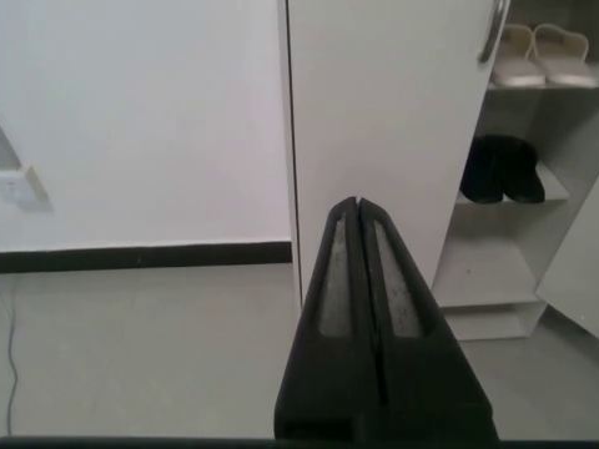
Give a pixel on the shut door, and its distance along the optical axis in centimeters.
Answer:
(382,112), 53.6 centimeters

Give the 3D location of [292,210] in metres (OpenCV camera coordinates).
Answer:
(-0.009, -0.022, 0.629)

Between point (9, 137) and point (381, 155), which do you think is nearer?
point (381, 155)

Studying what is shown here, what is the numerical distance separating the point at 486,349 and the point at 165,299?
2.563ft

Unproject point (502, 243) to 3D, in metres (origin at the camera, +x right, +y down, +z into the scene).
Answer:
(0.484, 0.046, 0.950)

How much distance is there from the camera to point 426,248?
71.5 cm

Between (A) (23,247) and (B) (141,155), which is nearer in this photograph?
(B) (141,155)

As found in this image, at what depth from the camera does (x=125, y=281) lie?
1088mm

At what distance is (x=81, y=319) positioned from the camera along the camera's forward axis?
1017 millimetres

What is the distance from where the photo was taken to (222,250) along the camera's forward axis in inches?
42.26

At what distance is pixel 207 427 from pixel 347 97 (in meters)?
0.689

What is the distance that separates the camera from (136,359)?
0.938 metres

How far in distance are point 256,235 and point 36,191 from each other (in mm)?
496

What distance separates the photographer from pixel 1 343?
0.987 m

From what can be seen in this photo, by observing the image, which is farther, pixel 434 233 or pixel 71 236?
pixel 71 236

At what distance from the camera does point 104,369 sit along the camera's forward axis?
0.926 m

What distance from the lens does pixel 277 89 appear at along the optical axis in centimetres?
81.4

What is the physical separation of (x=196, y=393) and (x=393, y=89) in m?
0.722
